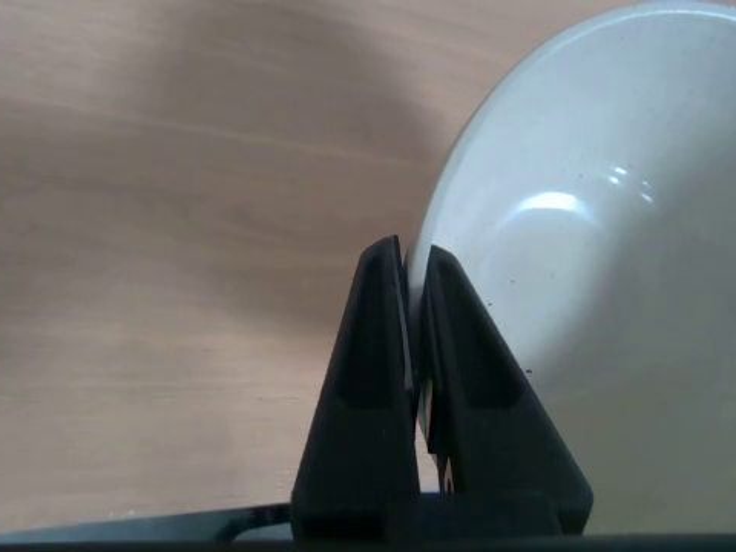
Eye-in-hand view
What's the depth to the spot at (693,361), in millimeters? 157 mm.
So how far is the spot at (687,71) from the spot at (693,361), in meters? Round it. 0.09 m.
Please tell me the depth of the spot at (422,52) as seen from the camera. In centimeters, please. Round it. 27 cm.
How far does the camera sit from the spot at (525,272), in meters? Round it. 0.16 m.
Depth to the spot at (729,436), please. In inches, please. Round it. 6 in.
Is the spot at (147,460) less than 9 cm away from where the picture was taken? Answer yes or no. No.
